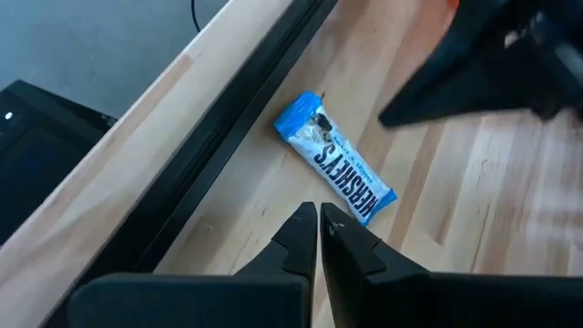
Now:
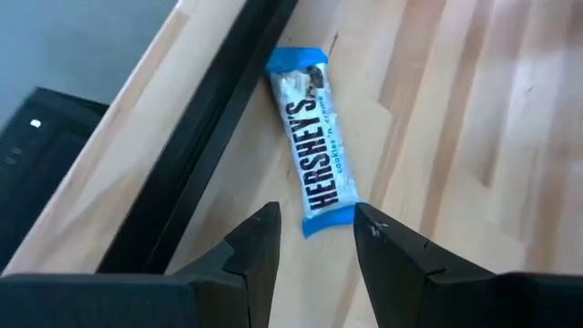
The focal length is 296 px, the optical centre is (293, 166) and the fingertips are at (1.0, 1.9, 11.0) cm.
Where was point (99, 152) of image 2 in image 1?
[90, 173]
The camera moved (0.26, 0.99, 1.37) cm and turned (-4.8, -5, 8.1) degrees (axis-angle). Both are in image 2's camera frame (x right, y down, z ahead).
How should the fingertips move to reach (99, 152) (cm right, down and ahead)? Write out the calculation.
In image 1: (90, 173)
Lens distortion: small
With the camera's turn undone = (90, 173) rotated by (4.8, 5, -8.1) degrees = (127, 174)
Parallax in x = 127 - 99 = 28 px
Pixels from centre = 127 - 293 = -166 px
Depth = (focal length · move right - pixels from centre · move ahead) / parallax = (296 · 0.26 - (-166) · 1.37) / 28 = (76.96 - (-227.42)) / 28 = 304.38 / 28 = 10.9 cm
Right of the camera = (x - centre x) · depth / focal length = (99 - 293) · 10.9 / 296 = -7.1 cm
Down from the camera = (y - centre y) · depth / focal length = (152 - 166) · 10.9 / 296 = -0.5 cm
From the fingertips = (right, down, depth) - fingertips = (-7.1, -0.5, 10.9) - (1.0, 1.9, 11.0) = (-8.1, -2.4, -0.1) cm
Between the fingers? no
